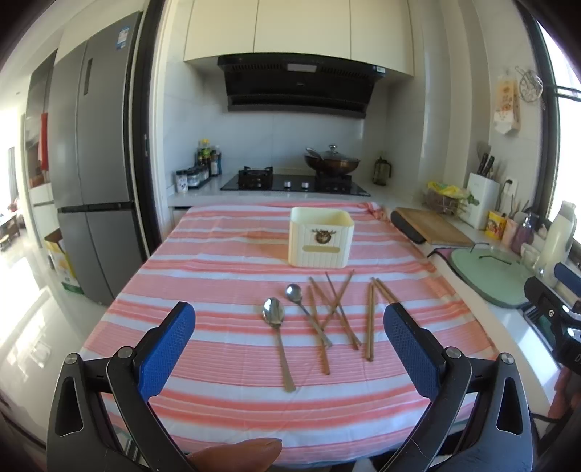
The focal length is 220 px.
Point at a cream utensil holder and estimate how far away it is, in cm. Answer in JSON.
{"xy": [321, 233], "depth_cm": 54.1}
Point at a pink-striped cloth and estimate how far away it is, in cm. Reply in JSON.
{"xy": [222, 261], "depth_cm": 59.2}
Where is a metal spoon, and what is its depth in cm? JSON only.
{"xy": [273, 312], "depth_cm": 41.4}
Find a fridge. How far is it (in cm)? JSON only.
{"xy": [95, 230], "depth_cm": 95.4}
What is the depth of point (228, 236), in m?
0.727
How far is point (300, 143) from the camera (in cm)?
140.1
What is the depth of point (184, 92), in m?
0.936
